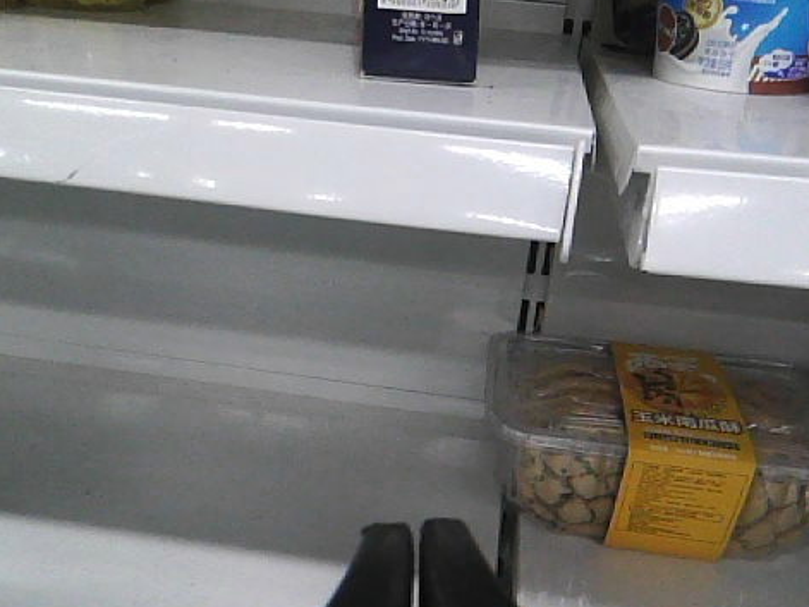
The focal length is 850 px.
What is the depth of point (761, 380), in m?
0.594
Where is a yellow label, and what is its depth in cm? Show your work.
Position in the image: (669, 441)
Endpoints: (628, 450), (756, 456)
Size in pixels = √((756 - 628)² + (456 - 450)²) = 128 px
True size ≈ 7.4 cm
Distance = focal length × true size / size in pixels = 850 × 7.4 / 128 = 49.1 cm
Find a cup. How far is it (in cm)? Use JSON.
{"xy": [729, 28], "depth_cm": 33.8}
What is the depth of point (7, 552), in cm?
51.4
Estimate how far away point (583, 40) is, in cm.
54.2
